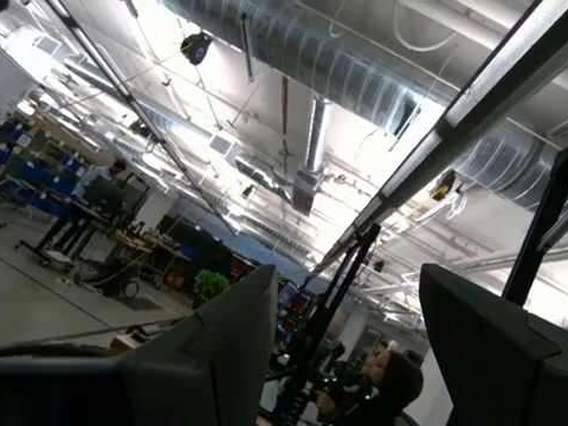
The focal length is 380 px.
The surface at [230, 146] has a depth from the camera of 503.1 centimetres.
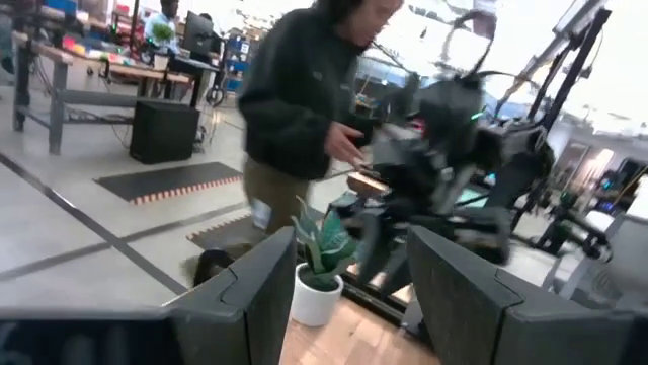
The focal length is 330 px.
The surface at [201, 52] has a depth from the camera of 379.5 centimetres.
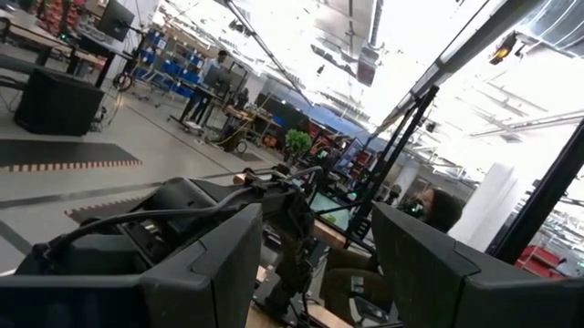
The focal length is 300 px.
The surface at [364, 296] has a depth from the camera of 185.5 centimetres.
